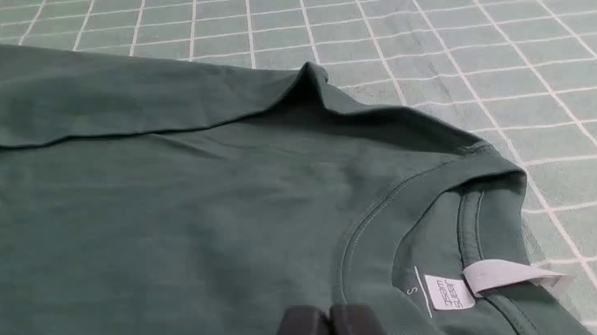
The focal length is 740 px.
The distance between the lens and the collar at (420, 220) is 381mm.
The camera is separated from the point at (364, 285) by 345mm.
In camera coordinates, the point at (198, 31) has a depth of 617mm.
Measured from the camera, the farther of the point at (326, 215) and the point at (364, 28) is the point at (364, 28).
